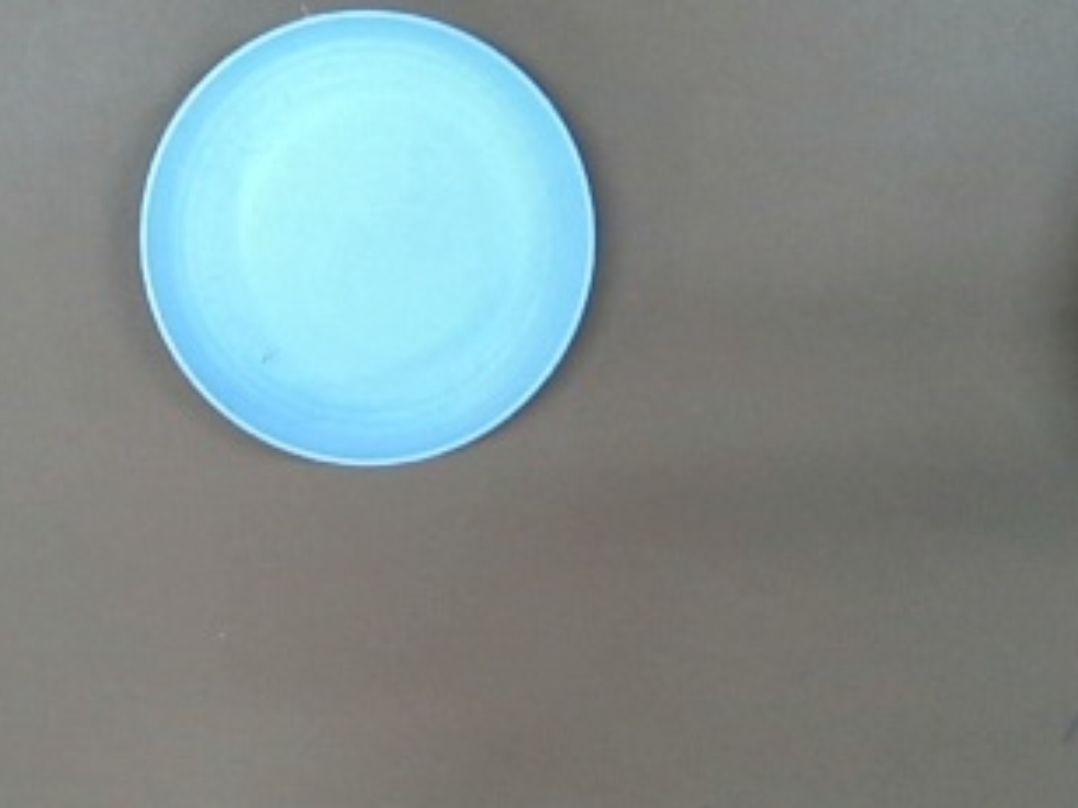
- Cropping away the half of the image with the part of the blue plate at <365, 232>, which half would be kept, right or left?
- right
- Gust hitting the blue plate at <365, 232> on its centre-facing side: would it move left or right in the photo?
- left
